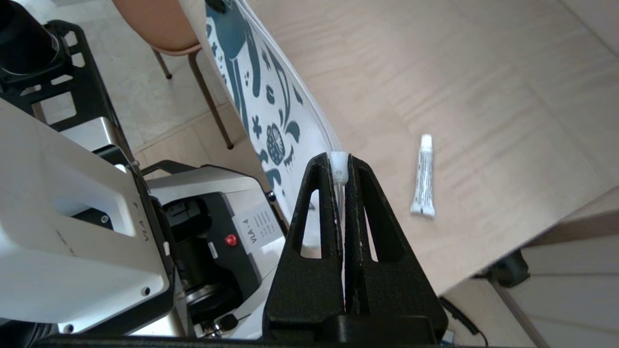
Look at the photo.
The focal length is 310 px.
camera range to the surface at (583, 105) (inches): 11.0
the surface at (219, 230) distance from viewpoint (inches): 32.4
additional distance the surface at (35, 325) beyond the surface at (596, 38) (inches): 2.6
the surface at (385, 127) camera range (inches): 11.3
distance from camera to the surface at (392, 79) (inches): 12.0
depth of the surface at (140, 233) (inches): 16.3
est. distance the surface at (385, 127) to the surface at (392, 79) (inches): 2.2
